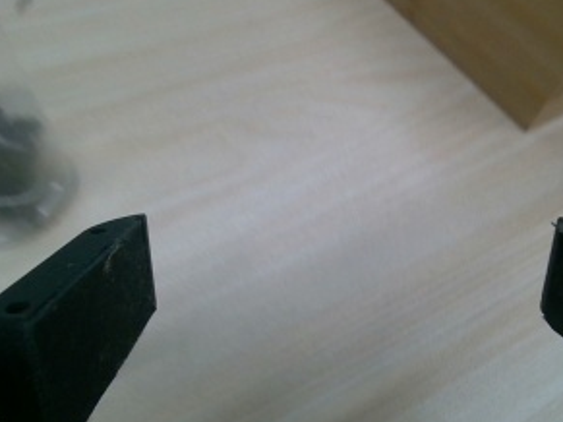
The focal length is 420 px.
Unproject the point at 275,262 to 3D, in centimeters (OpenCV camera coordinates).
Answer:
(-0.2, 1.8, 15.1)

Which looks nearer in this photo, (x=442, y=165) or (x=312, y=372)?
(x=312, y=372)

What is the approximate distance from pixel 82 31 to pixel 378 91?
0.501ft

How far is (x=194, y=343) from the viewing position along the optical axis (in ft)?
0.447

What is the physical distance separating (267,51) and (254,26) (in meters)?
0.022

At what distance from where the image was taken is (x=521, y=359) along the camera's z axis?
5.17 inches

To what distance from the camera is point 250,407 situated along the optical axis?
126mm

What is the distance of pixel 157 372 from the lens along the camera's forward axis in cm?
13.2

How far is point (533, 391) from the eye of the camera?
0.414ft

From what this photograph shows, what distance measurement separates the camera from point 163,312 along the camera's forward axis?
0.142m

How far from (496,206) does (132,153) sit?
149 millimetres

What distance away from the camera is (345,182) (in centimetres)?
16.9

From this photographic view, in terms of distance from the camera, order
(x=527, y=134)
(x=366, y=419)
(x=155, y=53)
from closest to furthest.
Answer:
(x=366, y=419), (x=527, y=134), (x=155, y=53)

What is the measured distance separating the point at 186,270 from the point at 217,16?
146 mm

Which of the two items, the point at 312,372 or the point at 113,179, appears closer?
the point at 312,372

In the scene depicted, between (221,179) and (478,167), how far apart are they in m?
0.107

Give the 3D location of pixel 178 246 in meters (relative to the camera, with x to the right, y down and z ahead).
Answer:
(-0.037, 0.013, 0.154)

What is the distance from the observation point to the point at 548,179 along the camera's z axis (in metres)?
0.169

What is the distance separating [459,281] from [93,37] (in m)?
0.206

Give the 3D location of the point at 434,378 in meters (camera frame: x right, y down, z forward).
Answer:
(0.048, 0.053, 0.129)

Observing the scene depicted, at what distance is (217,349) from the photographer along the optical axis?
0.135 metres

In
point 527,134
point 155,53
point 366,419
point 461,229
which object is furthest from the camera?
point 155,53

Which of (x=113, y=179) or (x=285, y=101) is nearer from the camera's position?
(x=113, y=179)
